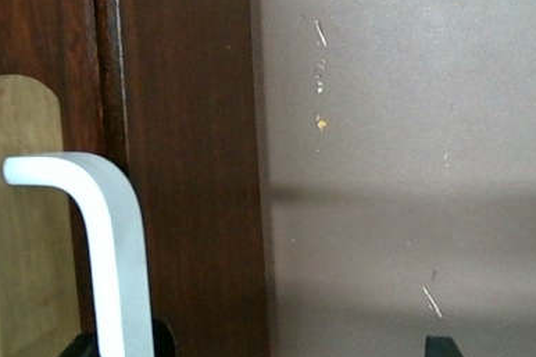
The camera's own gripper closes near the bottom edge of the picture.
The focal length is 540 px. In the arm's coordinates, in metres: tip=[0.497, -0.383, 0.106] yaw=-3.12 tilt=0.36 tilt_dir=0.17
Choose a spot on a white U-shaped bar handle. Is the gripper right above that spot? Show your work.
White U-shaped bar handle: pixel (97, 186)
Going straight down, the gripper lands at: (360, 238)
Gap right in the picture ≈ -0.025 m
Gap up in the picture ≈ 0.058 m
Picture right, in the arm's axes = (cos(yaw), sin(yaw)) = (cos(-3.12), sin(-3.12)) = (-1.000, -0.022)
Picture up, in the arm's axes = (-sin(yaw), cos(yaw)) = (0.022, -1.000)
Move = gap right × picture right + gap up × picture up = -0.025 × (-1.000, -0.022) + 0.058 × (0.022, -1.000) = (0.026, -0.057) m
Target = tip + move = (0.497, -0.383) + (0.026, -0.057) = (0.523, -0.440) m
Distance to move = √(0.026² + (-0.057)²) = 0.063 m
Lined up (within 0.02 m)? 0.063 ≥ 0.02, so no
